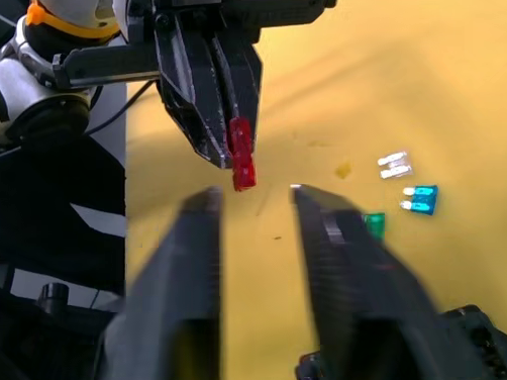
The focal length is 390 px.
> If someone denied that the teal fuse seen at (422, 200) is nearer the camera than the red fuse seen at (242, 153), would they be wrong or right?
right
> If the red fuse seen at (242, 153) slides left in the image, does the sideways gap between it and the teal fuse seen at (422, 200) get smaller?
no
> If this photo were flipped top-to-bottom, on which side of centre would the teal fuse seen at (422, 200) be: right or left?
right
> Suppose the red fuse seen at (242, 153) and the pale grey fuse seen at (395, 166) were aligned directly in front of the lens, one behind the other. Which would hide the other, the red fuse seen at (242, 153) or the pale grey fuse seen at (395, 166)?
the red fuse
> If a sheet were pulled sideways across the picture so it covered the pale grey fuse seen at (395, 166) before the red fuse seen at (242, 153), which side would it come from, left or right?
right
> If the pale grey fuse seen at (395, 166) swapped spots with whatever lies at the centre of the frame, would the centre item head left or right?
right
